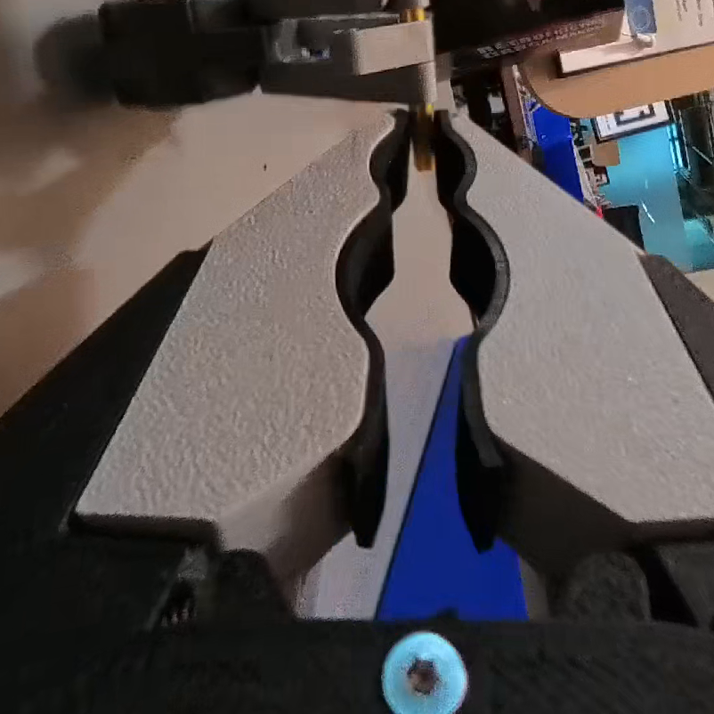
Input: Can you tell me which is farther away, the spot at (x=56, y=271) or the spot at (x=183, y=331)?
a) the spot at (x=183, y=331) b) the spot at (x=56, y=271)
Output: b
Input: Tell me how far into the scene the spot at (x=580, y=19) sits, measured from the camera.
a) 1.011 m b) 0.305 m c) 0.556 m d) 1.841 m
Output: b
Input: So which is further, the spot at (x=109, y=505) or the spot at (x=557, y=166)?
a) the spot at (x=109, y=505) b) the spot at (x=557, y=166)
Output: b
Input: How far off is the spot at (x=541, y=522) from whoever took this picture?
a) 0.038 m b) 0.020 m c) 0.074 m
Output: c
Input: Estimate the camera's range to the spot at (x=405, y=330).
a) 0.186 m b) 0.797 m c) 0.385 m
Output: c
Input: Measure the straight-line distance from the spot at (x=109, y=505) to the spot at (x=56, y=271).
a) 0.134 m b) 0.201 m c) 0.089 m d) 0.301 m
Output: c
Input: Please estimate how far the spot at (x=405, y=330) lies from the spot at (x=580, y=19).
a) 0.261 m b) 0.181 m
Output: b
